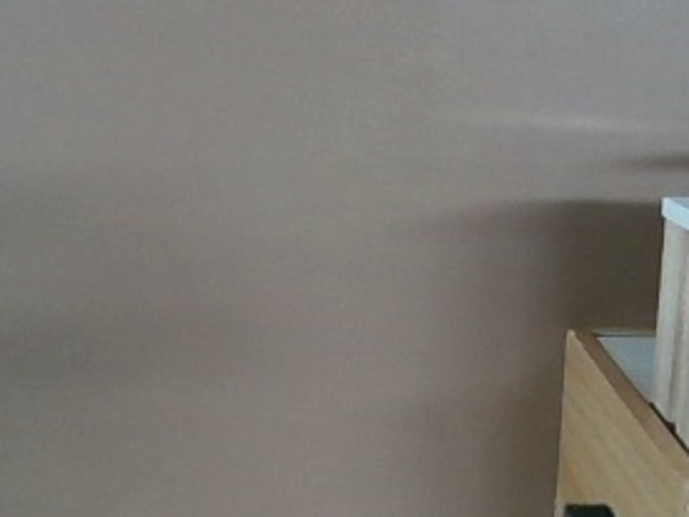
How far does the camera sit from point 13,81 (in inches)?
21.19

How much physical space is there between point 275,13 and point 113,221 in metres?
0.15

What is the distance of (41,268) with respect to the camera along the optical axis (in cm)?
56.6

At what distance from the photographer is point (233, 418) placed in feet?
1.94

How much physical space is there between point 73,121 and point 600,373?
32.1cm

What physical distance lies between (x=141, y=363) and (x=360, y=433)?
13.8 centimetres

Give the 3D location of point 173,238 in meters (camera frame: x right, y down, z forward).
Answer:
(-0.099, -0.012, 0.562)

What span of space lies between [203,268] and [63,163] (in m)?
0.10

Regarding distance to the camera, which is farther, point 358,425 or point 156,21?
point 358,425

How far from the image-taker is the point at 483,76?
542mm

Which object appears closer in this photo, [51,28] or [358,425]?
[51,28]

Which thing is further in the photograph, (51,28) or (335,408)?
(335,408)

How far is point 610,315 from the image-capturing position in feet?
1.90

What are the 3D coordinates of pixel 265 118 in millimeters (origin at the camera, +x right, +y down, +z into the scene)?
(-45, -80, 546)

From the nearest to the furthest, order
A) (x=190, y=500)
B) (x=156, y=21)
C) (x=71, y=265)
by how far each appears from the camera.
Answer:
(x=156, y=21) < (x=71, y=265) < (x=190, y=500)

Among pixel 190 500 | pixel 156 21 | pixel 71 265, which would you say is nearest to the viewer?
pixel 156 21

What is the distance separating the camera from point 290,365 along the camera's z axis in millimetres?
583

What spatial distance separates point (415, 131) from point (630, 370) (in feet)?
0.57

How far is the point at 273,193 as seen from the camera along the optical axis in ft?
1.83

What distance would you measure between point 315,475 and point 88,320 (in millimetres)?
165

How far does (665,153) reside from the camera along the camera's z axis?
0.56 metres

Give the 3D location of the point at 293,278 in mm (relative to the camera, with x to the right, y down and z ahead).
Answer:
(-30, 11, 570)

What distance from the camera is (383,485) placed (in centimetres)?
60.3
